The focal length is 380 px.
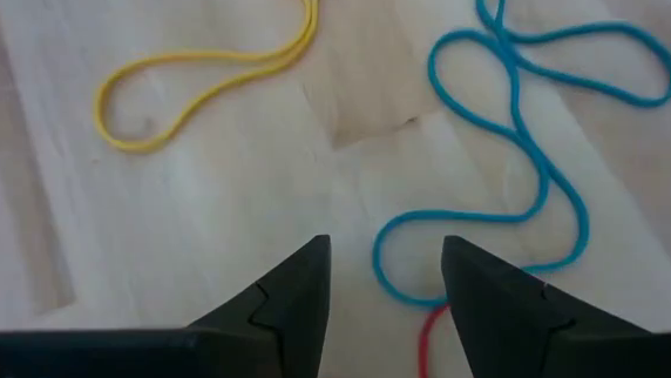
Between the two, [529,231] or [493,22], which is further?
[493,22]

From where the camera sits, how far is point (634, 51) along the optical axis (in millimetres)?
148

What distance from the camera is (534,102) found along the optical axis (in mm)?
139

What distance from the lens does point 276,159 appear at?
128 millimetres

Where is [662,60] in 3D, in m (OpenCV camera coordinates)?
(0.134, -0.053, 0.147)

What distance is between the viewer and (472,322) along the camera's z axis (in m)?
0.09

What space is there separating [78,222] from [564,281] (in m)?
0.15

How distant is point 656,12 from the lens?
0.15 metres

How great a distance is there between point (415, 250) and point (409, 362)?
3.3 cm

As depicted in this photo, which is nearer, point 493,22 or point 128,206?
point 128,206

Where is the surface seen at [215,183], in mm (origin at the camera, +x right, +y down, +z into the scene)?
(-39, -2, 125)

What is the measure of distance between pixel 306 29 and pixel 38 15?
9.6 cm

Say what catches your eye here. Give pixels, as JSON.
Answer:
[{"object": "red band", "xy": [422, 349]}]

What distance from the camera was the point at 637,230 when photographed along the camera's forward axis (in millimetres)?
126

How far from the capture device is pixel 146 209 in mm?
121

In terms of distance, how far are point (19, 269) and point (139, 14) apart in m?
0.09

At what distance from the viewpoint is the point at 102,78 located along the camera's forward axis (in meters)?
0.13
